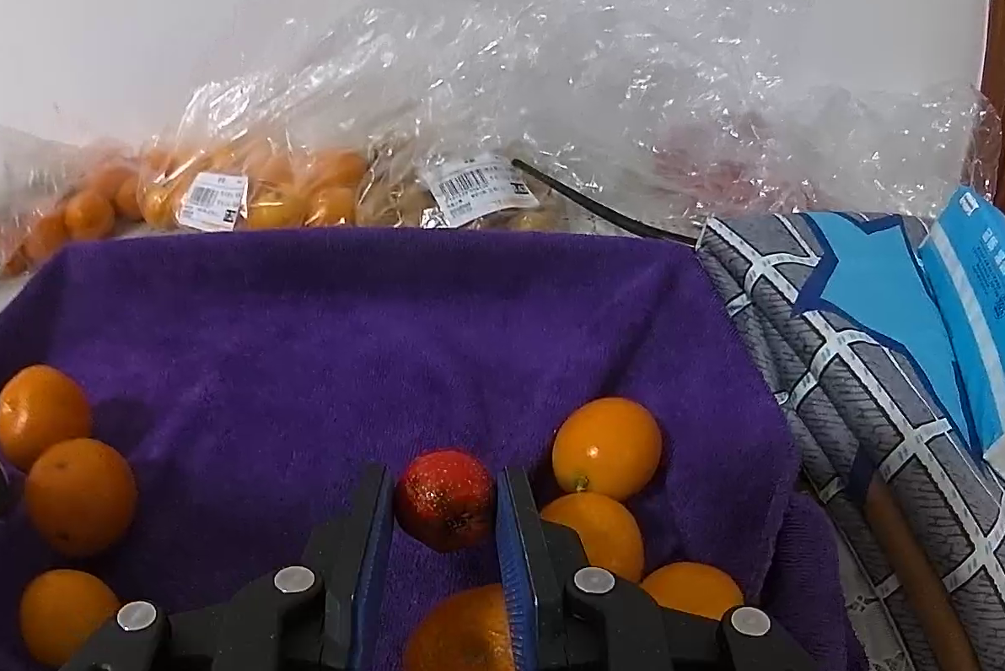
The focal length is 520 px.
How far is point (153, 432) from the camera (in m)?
0.177
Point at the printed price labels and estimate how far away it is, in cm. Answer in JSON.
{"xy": [213, 195], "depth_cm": 28.6}
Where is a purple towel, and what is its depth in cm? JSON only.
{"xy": [300, 324], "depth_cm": 22.2}
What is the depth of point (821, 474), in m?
0.142
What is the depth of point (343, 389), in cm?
19.2
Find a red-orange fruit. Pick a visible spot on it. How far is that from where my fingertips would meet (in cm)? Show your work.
Where the fingertips would meet: pixel (447, 492), depth ~ 12.9 cm
Red-orange fruit: pixel (445, 510), depth ~ 10.8 cm
Ahead = object depth - fingertip depth = 10.8 - 12.9 = -2.1 cm
Right of the fingertips ~ -0.1 cm
Down from the fingertips ~ -0.2 cm
Distance = sqrt(ahead**2 + right**2 + down**2) = sqrt((-2.1)**2 + (-0.1)**2 + (-0.2)**2) = 2.1 cm
